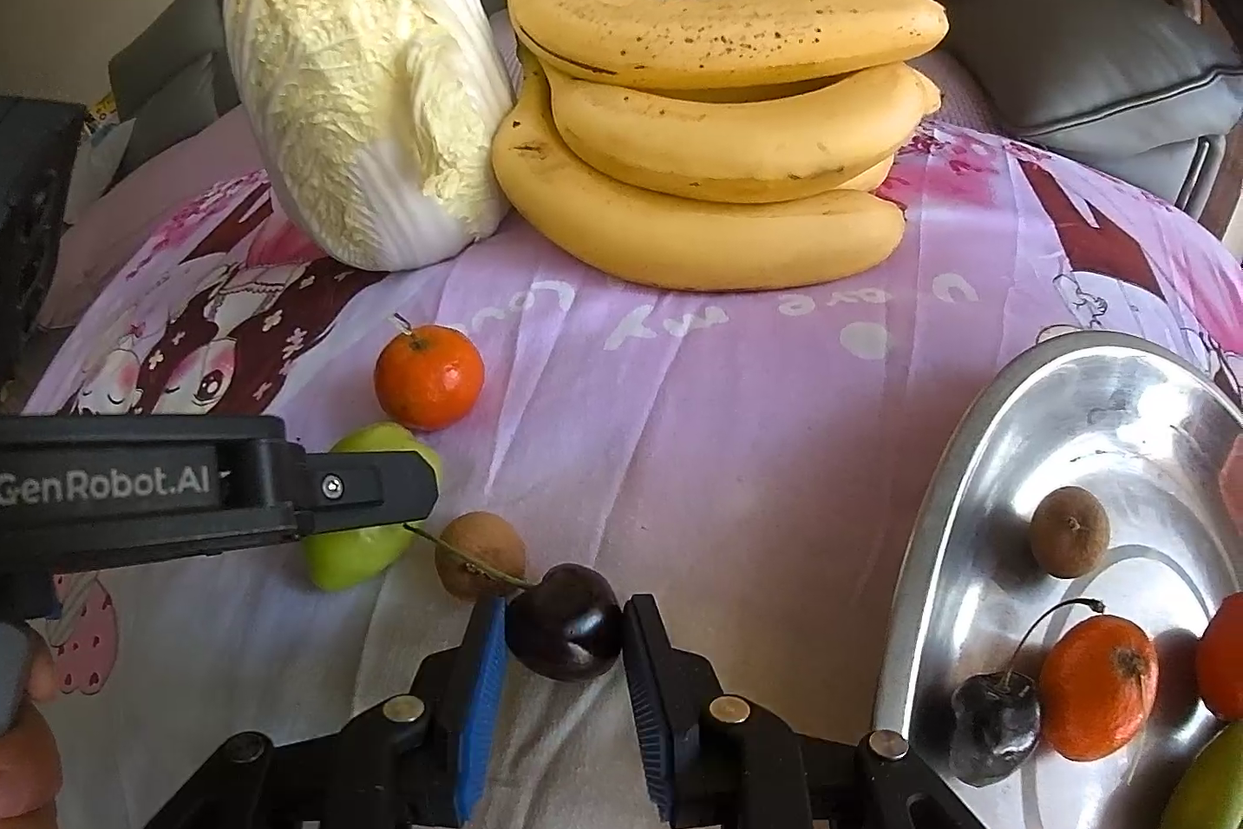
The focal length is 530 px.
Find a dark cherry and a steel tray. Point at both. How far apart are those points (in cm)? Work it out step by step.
Dark cherry: pixel (565, 621), depth ≈ 11.3 cm
Steel tray: pixel (1009, 445), depth ≈ 10.5 cm
Offset across the image ≈ 12.5 cm
Depth offset = 11.3 − 10.5 = 0.8 cm
Straight-line distance = √(offset across the image² + depth offset²) = √(12.5² + 0.8²) = 12.5 cm
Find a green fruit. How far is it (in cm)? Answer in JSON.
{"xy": [343, 559], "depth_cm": 14.5}
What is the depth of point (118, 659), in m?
0.17
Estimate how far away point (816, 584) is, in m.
0.12
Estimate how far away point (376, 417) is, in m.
0.19
